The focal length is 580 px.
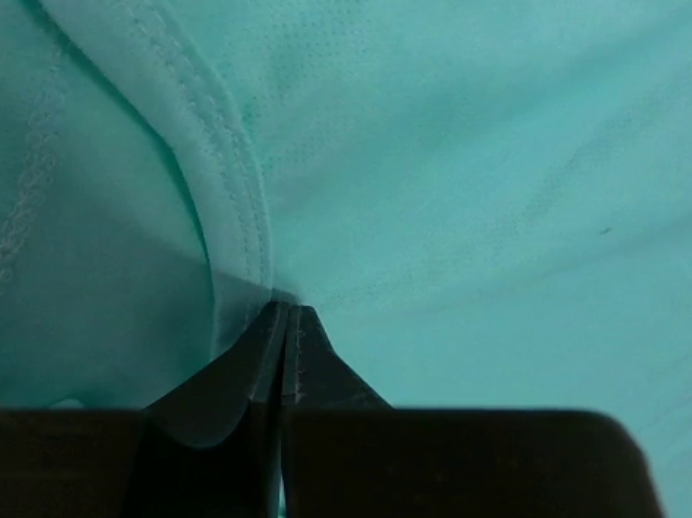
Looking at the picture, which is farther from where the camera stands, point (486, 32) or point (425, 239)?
point (425, 239)

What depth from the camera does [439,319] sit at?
18.4 centimetres

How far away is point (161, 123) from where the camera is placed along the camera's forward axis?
0.350ft

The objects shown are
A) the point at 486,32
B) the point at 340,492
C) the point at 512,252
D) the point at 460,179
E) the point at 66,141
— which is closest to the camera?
the point at 340,492

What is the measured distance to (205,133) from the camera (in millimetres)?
112

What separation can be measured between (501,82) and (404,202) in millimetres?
38

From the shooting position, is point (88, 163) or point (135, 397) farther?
point (135, 397)

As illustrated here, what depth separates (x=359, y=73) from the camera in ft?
0.405

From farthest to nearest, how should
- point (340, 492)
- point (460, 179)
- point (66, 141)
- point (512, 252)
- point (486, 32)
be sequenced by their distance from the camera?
1. point (512, 252)
2. point (460, 179)
3. point (486, 32)
4. point (66, 141)
5. point (340, 492)

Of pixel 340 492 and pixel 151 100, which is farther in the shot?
pixel 151 100

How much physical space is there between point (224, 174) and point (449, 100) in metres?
0.059

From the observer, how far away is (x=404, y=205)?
0.153 m

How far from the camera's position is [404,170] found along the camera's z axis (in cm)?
14.7

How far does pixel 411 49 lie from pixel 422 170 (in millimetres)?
33

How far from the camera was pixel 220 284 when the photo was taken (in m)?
0.134

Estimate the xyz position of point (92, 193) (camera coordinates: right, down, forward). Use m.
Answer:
(-0.049, -0.013, 0.109)

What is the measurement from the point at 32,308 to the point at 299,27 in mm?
79

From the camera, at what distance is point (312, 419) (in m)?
0.034

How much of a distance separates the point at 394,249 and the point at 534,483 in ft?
0.416

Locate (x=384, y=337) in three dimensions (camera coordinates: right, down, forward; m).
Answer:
(0.011, 0.024, 0.175)

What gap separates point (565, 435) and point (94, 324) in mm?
113

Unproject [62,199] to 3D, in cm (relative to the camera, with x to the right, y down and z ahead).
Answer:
(-5.5, -1.1, 10.7)

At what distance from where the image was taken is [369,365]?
7.07 inches
